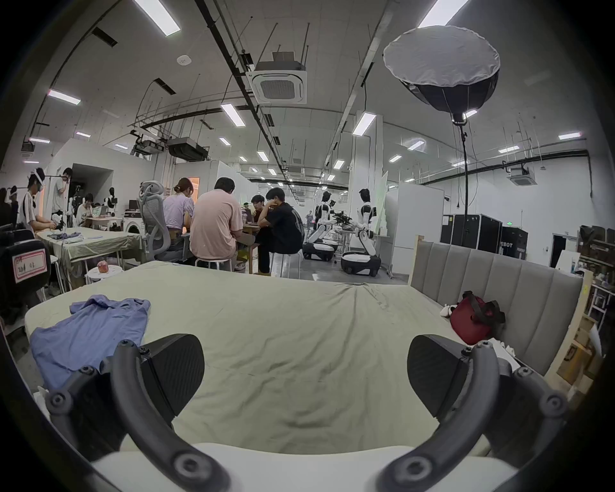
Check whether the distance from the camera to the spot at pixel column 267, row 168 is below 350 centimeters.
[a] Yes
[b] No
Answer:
[b]
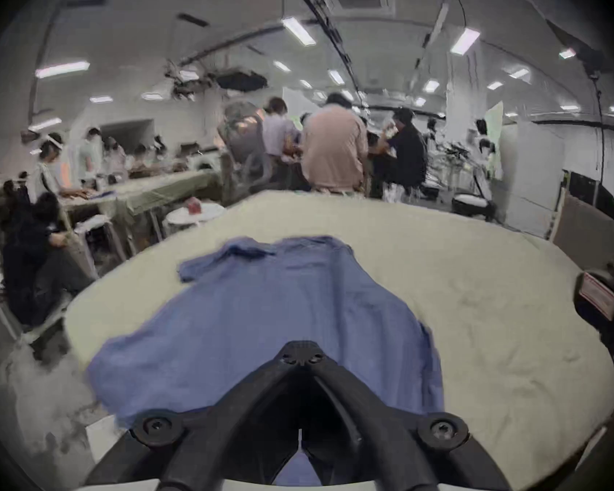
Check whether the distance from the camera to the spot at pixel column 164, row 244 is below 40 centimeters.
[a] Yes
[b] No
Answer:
[b]
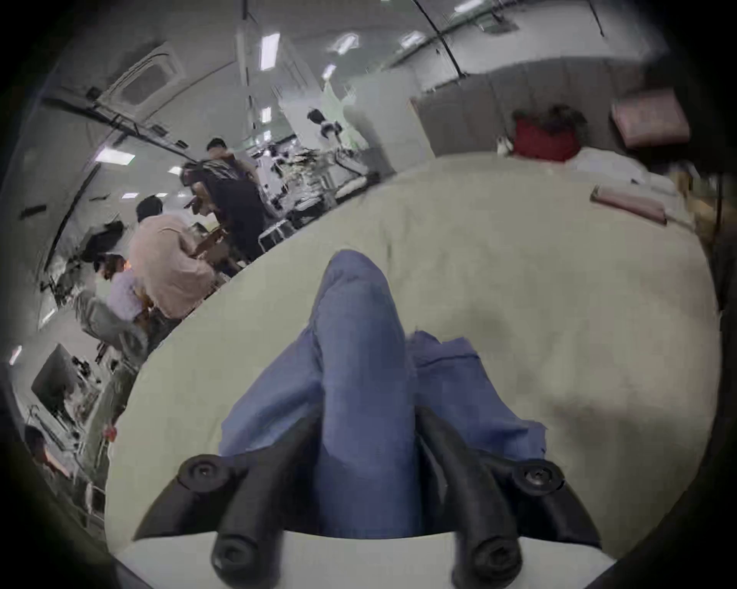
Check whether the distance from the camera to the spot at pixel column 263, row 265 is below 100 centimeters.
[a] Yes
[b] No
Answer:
[a]
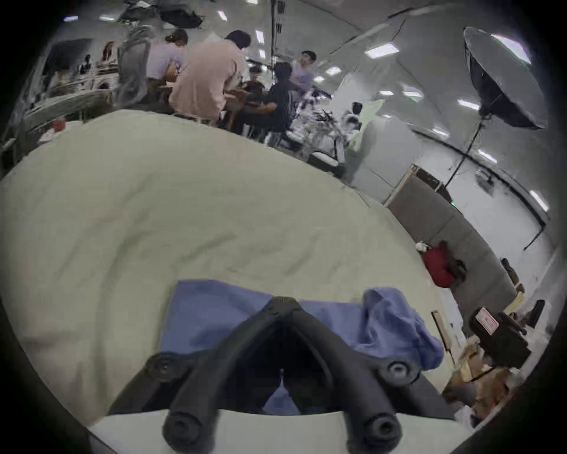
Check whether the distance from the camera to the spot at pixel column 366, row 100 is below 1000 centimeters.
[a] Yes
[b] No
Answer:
[a]
